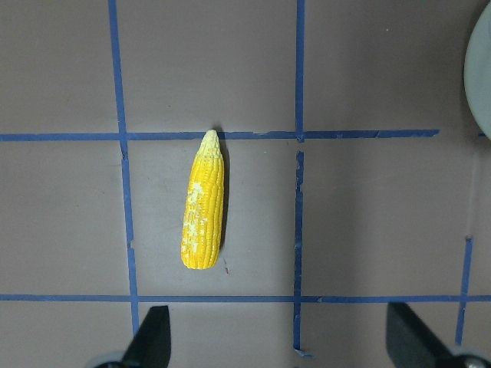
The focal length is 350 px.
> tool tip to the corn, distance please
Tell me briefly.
31.0 cm, roughly.
